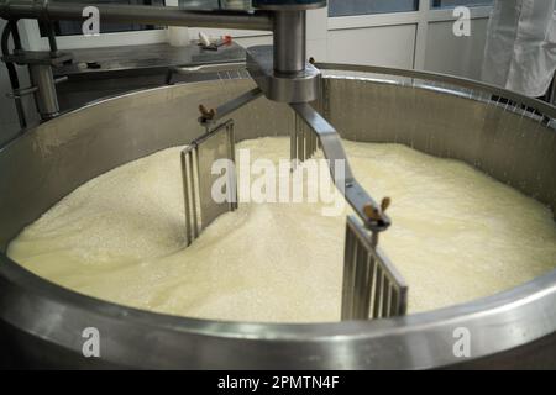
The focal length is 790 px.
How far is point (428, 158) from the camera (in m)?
2.837
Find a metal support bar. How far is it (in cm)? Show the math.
Position in the image: (347, 175)
Edges: (303, 104), (381, 231)
Span in pixels = √((381 − 303)² + (231 − 104)²) = 149 px
True span ≈ 36.6 cm
Distance = focal length × true span / span in pixels = 790 × 36.6 / 149 = 194.1 cm
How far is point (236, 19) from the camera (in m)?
2.013
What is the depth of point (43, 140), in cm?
245.6
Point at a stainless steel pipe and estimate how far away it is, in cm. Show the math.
Position in the image: (289, 41)
Edges: (289, 73), (290, 11)
Span in pixels = √((290 − 289)² + (73 − 11)²) = 62 px
True span ≈ 15.8 cm
Distance = focal length × true span / span in pixels = 790 × 15.8 / 62 = 201.3 cm
